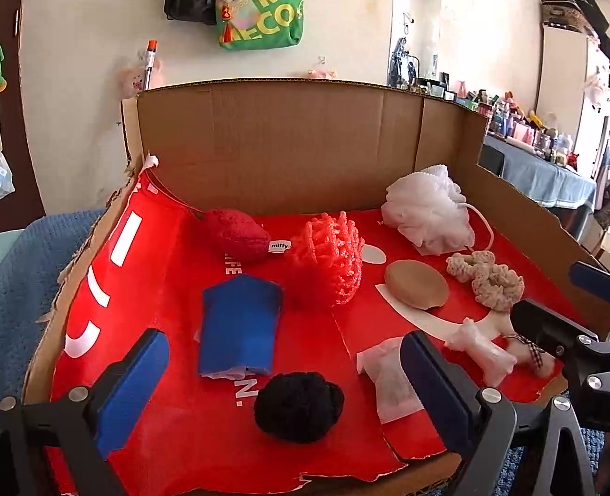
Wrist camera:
Prompt: Calculate the distance from the black yarn ball seen at column 298, row 408 to the surface at column 358, row 354. Reply in plain English.
Response: Approximately 6.3 cm.

Prompt: Calculate the distance from the blue folded cloth seen at column 240, row 324 to the red knitted pouch seen at column 235, row 233. Reply in plain English.
Response: Approximately 8.1 cm.

Prompt: Calculate the distance from the surface at column 126, row 336 to the shallow cardboard box seen at column 285, row 138. Reply in plain English.
Response: Approximately 20.6 cm.

